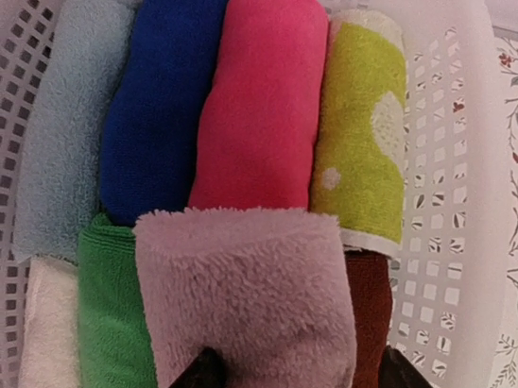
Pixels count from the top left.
Input: which direction in depth does the white basket at (448, 277) travel to get to the half-rolled pink towel at (249, 285): farther from the camera or closer to it?
Output: Closer.
Input: From the camera's view, does the white basket at (448, 277) sit left or right of the gripper?
Output: Right.
Input: From the camera's view, to reach the half-rolled pink towel at (249, 285), which way must the white basket at (448, 277) travel horizontally?
Output: Left.
